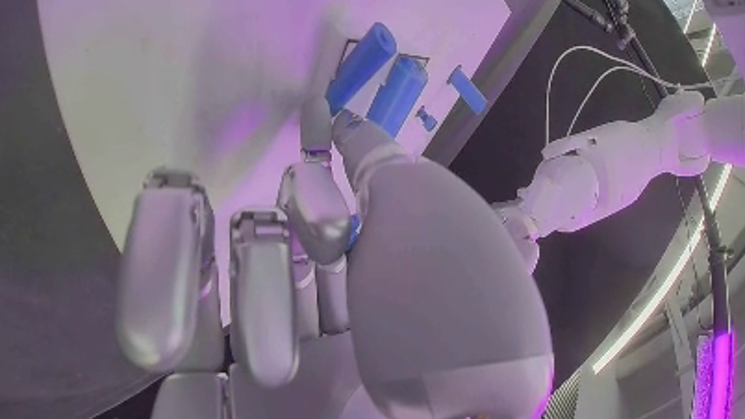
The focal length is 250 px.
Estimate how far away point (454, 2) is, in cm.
15.9
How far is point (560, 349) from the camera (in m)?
0.793
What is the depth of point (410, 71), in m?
0.131
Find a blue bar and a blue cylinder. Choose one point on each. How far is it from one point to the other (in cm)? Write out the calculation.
Blue bar: at (469, 93), depth ≈ 21.8 cm
Blue cylinder: at (408, 78), depth ≈ 13.3 cm
Gap in the image plane ≈ 8.0 cm
Depth gap = 21.8 − 13.3 = 8.5 cm
Distance = √(gap in the image plane² + depth gap²) = √(8.0² + 8.5²) = 11.7 cm
